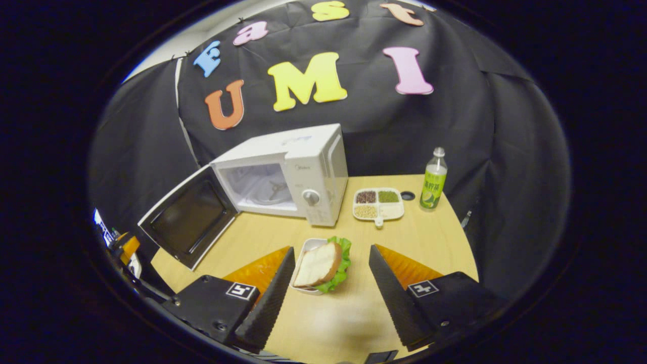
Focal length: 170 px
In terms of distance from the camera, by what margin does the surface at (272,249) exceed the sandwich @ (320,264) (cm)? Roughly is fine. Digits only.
16
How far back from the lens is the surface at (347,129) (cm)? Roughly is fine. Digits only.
69
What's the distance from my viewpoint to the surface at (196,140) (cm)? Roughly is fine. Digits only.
90
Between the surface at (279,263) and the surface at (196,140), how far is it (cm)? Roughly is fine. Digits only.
131
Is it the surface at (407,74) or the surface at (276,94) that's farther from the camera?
surface at (276,94)
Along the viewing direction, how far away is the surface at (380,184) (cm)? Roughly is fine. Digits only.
62
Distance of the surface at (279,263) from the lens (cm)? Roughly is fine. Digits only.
11
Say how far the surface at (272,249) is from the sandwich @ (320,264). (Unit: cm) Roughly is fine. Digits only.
22
